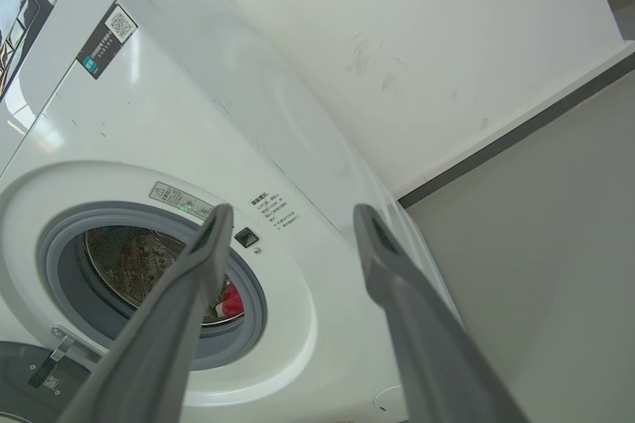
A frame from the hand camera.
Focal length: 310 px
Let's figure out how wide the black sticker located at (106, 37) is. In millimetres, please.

about 27 millimetres

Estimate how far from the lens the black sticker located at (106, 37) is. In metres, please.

about 0.265 metres

